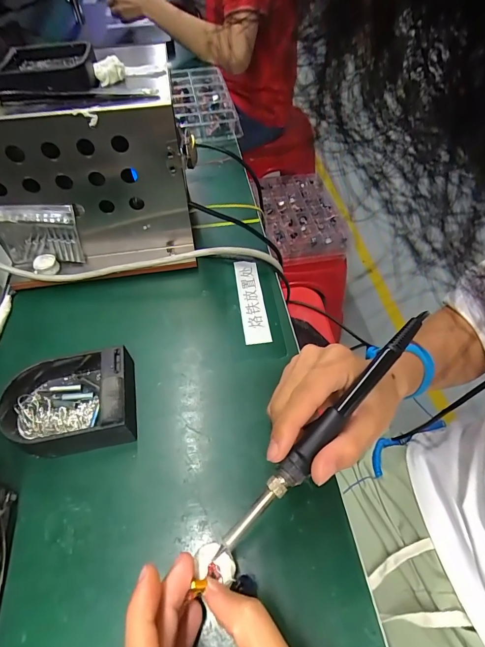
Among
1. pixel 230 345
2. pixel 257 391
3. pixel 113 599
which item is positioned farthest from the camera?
pixel 230 345

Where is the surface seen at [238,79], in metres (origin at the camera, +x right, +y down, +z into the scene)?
(-0.010, -0.589, 0.881)

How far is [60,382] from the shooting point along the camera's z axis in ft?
1.068

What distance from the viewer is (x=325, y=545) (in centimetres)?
25.2

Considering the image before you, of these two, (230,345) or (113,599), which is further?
(230,345)

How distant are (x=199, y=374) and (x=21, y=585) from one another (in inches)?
7.44

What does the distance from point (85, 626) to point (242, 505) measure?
0.120m

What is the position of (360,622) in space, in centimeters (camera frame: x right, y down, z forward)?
(7.4, 18.7, 22.8)

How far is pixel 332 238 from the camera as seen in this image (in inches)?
34.38

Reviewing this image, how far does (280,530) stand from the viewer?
0.844 feet

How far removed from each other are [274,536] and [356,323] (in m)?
0.470

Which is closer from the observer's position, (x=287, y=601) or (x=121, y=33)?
(x=287, y=601)

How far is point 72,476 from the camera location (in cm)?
28.2

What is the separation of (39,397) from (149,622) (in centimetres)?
21.0

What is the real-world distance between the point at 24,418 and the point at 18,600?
4.84 inches

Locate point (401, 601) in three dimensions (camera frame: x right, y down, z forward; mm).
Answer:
(180, 314, 413)

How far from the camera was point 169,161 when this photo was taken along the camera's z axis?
1.123 ft

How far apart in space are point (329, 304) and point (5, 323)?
0.805 meters

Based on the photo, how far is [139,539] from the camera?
0.839 ft

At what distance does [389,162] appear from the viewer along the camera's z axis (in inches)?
17.63

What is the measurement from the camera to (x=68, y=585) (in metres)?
0.240

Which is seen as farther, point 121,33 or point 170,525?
point 121,33

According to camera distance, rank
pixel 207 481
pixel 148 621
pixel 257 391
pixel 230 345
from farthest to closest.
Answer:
pixel 230 345 > pixel 257 391 > pixel 207 481 > pixel 148 621
